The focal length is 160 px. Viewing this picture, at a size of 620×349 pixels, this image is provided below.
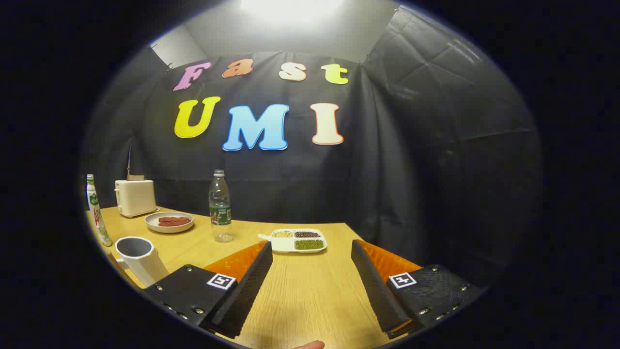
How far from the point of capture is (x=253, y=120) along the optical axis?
2.319 ft

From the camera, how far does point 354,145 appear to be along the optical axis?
766 millimetres

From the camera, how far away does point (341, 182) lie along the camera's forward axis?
754mm

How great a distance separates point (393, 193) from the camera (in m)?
0.631

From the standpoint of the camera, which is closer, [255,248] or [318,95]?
[255,248]

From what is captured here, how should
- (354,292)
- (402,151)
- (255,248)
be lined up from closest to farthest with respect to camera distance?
(255,248)
(354,292)
(402,151)

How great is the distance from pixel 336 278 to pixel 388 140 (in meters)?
0.661

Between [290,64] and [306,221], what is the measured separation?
42.17 inches

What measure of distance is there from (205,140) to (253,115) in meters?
0.295

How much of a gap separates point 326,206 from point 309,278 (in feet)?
1.644

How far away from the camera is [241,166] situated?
0.694 meters

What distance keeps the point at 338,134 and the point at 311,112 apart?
0.198 meters

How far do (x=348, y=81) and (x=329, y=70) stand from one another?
162mm

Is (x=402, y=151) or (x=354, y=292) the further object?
(x=402, y=151)

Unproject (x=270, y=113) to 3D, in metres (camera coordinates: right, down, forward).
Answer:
(-0.232, -0.391, 0.718)

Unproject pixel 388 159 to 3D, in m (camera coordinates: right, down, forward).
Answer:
(0.326, -0.108, 0.656)

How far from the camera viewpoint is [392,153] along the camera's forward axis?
25.30 inches

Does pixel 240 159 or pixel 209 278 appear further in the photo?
pixel 240 159

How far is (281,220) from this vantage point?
71.3cm

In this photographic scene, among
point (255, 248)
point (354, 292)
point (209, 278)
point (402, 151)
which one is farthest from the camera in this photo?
point (402, 151)

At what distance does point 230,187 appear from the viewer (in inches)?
26.87

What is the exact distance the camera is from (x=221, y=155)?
26.72 inches

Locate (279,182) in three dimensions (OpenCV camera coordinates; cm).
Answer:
(-16.7, 0.7, 71.4)
